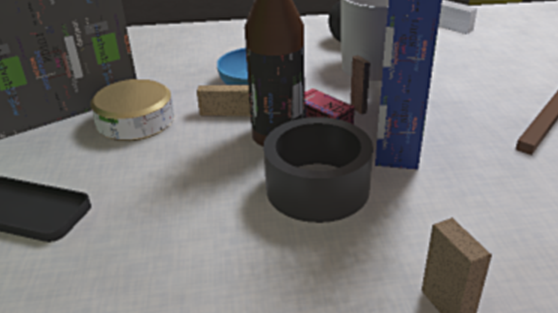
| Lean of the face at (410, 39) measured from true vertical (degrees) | 0° |
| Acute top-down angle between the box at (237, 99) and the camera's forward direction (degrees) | 85° |
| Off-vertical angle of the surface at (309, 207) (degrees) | 0° |
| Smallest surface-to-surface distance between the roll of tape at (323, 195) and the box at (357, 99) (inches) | 4 in |
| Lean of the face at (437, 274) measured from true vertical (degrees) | 0° |
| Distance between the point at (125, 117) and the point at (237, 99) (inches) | 5 in |
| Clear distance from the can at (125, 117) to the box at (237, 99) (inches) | 1 in |
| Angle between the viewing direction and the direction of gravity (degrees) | 55° |
